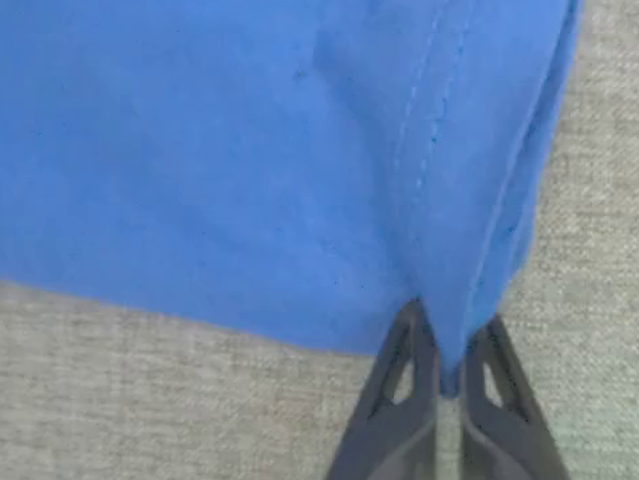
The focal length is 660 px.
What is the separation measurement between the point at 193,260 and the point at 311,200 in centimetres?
2.3

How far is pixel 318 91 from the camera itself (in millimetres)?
108

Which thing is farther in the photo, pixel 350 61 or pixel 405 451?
pixel 350 61

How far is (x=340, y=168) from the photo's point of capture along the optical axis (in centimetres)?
10.7

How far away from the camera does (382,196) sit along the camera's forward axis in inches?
4.11

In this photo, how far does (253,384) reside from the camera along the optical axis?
0.116 meters

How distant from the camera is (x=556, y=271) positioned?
0.102 m

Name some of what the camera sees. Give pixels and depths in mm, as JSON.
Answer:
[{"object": "garment", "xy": [449, 313], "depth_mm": 95}]

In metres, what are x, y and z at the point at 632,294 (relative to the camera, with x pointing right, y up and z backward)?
(0.049, -0.009, -0.098)

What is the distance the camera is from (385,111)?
10.3 cm

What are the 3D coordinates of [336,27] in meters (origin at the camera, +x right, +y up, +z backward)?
(0.003, 0.033, -0.106)

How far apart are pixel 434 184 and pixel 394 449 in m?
0.042

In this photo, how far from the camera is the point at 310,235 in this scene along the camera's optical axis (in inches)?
4.27

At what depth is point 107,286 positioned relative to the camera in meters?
0.120

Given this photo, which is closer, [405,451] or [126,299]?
[405,451]

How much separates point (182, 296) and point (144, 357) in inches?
0.58

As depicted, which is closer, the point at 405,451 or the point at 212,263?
the point at 405,451

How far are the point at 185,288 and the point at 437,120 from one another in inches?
1.99
